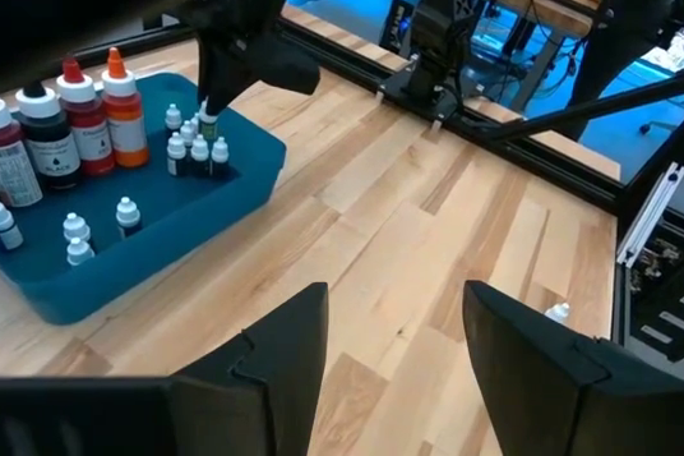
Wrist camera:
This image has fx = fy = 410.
Q1. Keeping the white cap at <75, 249> where it is, which way must the smooth teal tray at <189, 207> be moved to reach it, right or left?
[A] right
[B] left
A1. [B]

Q2. Which direction on screen, down or up, brings the orange bottle at <121, 96> to the smooth teal tray at <189, 207>?
[A] up
[B] down
A2. [B]

Q3. Which direction must the orange bottle at <121, 96> be moved, horizontally, to be centred in the photograph?
[A] left
[B] right
A3. [B]

Q4. As seen in the frame, should the white cap at <75, 249> be carried up or down to reach the orange bottle at <121, 96>?
[A] down
[B] up
A4. [B]

